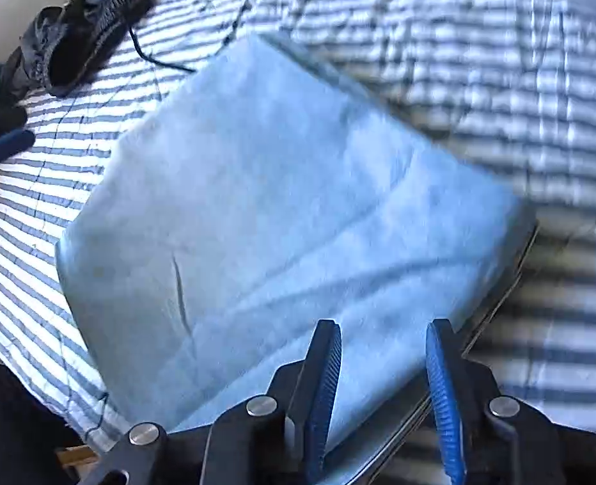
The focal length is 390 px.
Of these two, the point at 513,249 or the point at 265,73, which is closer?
the point at 513,249

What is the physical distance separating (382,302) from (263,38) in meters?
0.221

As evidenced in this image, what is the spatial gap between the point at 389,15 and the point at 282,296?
9.25 inches

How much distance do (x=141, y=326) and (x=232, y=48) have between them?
21.3cm

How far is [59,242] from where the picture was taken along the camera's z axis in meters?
0.279

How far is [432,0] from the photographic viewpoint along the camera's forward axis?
26.3 cm

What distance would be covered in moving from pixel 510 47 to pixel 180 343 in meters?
0.296

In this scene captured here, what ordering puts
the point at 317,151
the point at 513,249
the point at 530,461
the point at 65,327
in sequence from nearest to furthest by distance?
the point at 530,461 < the point at 513,249 < the point at 317,151 < the point at 65,327

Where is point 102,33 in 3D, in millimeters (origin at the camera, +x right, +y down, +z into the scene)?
(-294, -283, 453)

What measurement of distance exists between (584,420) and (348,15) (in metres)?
0.341

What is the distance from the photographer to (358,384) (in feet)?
0.557

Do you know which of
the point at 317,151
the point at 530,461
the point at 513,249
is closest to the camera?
the point at 530,461

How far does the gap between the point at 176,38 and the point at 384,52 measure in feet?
0.860

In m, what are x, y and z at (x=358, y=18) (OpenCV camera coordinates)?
(0.043, -0.186, 0.287)

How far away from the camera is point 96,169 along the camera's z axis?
0.376m

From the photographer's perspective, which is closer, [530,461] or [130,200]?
[530,461]

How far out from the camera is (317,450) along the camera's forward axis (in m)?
0.079

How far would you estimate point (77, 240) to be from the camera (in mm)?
272

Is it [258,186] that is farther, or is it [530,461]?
[258,186]

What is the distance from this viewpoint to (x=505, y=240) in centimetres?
16.6

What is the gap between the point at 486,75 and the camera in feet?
0.735

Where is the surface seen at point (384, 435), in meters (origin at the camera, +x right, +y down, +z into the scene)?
(0.036, 0.090, 0.164)

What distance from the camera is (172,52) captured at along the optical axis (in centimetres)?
38.7
